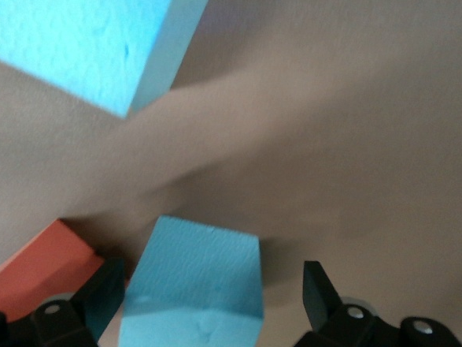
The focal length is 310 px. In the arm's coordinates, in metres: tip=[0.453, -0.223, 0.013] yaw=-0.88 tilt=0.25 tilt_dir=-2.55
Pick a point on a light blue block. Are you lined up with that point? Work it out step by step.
Light blue block: pixel (195, 280)
Spot straight below the gripper: (213, 276)
Offset right in the image ≈ -0.005 m
Offset up in the image ≈ 0.017 m
Image right, in the arm's axes = (cos(yaw), sin(yaw)) = (cos(-0.88), sin(-0.88)) = (0.637, -0.771)
Image up, in the arm's axes = (-sin(yaw), cos(yaw)) = (0.771, 0.637)
Move = offset right * image right + offset up * image up = -0.005 * (0.637, -0.771) + 0.017 * (0.771, 0.637) = (0.010, 0.015) m
Goal = tip + move = (0.453, -0.223) + (0.010, 0.015) = (0.463, -0.208) m
Length of the move = sqrt(0.010^2 + 0.015^2) = 0.018 m
Lined up (within 0.02 m)? 0.018 < 0.02, so yes
